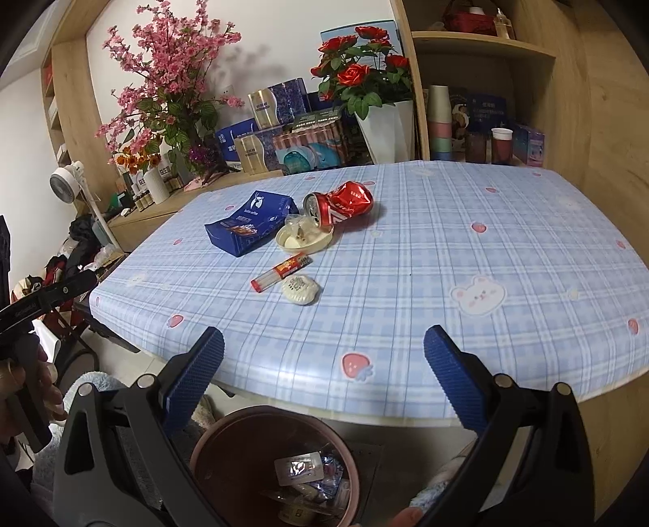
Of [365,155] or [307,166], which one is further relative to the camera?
[365,155]

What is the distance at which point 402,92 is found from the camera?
517 mm

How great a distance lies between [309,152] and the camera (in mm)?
670

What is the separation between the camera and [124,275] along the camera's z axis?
1.531ft

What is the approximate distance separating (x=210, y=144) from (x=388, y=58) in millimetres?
867

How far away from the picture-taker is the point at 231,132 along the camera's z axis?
96.4 cm

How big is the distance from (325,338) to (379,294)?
0.079 metres

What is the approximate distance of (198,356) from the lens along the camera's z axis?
84 mm

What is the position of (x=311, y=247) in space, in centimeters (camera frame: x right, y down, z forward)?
(-1.9, -1.8, 35.0)

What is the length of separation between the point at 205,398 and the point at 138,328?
0.513m

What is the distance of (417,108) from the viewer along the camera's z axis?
0.520 m

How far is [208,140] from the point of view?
0.983m

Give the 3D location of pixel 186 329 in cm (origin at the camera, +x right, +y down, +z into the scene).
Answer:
(-18.2, 9.2, 28.3)

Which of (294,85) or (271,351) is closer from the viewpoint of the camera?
(271,351)

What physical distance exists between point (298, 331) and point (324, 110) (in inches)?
30.22

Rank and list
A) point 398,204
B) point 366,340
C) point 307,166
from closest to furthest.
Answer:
1. point 366,340
2. point 398,204
3. point 307,166

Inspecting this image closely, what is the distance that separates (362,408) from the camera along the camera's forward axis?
0.185 meters
